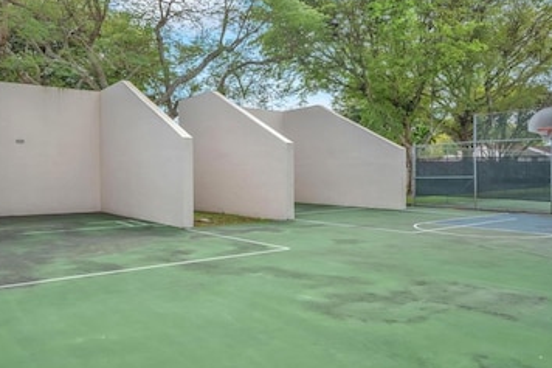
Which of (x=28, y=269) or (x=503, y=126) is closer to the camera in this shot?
(x=28, y=269)

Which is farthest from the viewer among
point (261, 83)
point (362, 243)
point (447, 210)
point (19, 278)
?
point (261, 83)

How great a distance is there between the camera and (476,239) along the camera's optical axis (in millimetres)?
8160

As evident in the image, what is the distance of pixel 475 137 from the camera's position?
13663 millimetres

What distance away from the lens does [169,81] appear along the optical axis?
15.4 m

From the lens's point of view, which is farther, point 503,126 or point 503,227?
point 503,126

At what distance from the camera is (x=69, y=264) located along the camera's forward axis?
6.11 metres

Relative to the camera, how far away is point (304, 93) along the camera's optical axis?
1863 centimetres

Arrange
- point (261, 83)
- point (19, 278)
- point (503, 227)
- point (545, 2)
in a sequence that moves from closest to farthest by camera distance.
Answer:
point (19, 278) < point (503, 227) < point (545, 2) < point (261, 83)

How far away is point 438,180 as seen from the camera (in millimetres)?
14466

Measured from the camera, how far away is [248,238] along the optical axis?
8.53m

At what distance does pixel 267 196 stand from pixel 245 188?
780 mm

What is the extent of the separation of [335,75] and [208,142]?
6086mm

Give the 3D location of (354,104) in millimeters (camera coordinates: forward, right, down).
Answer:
(19087, 3155, -3263)

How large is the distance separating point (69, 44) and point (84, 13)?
5.95ft

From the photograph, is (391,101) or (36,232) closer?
(36,232)

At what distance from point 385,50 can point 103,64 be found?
910 cm

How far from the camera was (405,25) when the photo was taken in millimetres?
13211

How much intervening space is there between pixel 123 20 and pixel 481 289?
13202mm

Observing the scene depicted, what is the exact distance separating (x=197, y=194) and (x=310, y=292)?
875cm

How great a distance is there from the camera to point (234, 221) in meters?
11.0

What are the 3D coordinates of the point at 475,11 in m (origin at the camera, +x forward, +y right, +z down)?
(15.23, 6.43, -5.61)

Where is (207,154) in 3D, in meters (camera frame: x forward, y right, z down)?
(12.75, -1.93, -0.83)
